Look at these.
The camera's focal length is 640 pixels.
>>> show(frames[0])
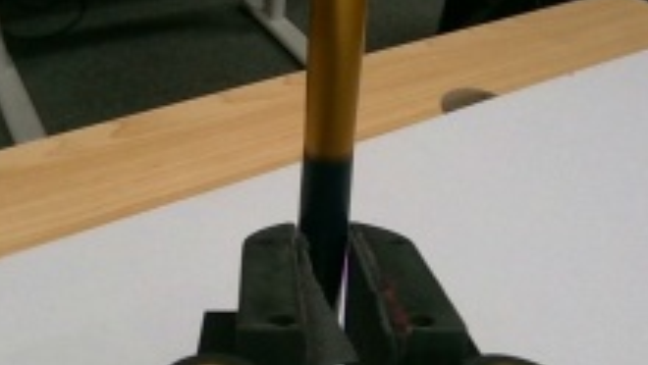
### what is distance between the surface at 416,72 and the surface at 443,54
1.4 inches

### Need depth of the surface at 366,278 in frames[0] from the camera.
3.7 inches

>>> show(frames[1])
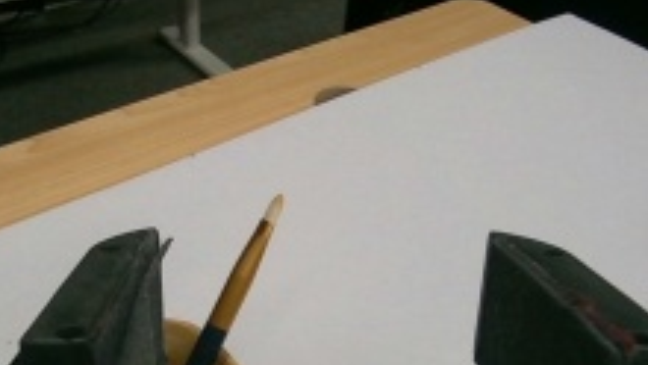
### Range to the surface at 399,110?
18.0 inches

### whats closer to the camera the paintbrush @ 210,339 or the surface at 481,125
the paintbrush @ 210,339

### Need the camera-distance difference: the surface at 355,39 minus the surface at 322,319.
10.9 inches

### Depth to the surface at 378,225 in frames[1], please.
14.2 inches

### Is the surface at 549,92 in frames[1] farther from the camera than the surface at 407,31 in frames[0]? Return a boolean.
false

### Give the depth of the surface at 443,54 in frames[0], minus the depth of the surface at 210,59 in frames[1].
-52.9 inches

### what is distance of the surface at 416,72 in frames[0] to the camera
17.9 inches

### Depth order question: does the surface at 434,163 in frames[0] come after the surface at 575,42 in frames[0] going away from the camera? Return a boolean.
false

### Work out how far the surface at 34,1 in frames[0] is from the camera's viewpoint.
69.8 inches

